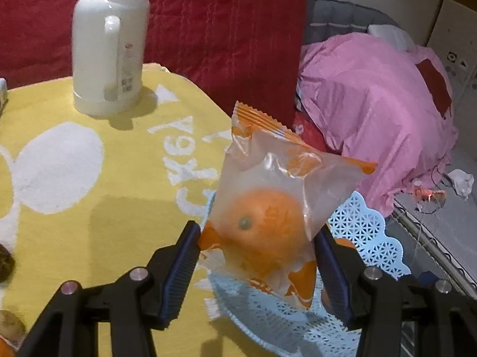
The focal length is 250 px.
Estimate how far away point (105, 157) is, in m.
0.270
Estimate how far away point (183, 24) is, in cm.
77.9
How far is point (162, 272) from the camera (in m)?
0.075
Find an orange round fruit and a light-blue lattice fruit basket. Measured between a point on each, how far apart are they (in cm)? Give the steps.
Orange round fruit: pixel (261, 229), depth ≈ 9.4 cm
Light-blue lattice fruit basket: pixel (311, 337), depth ≈ 16.9 cm
Offset across the image ≈ 13.0 cm
Depth offset = 16.9 − 9.4 = 7.5 cm
Total distance = √(offset across the image² + depth offset²) = √(13.0² + 7.5²) = 15.0 cm
